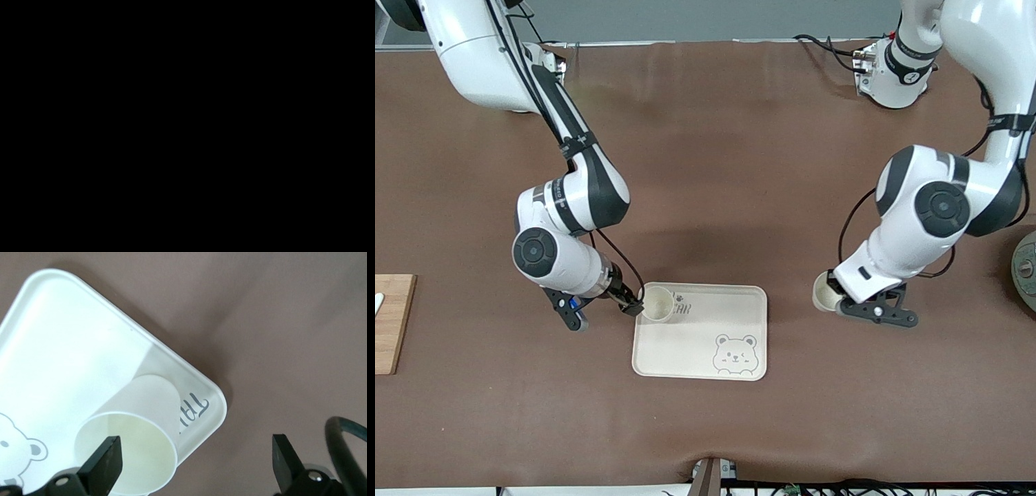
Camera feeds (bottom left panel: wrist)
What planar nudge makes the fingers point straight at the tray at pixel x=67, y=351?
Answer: left by 13.1 cm / up by 4.4 cm
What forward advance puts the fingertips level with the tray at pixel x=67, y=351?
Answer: about 9.2 cm
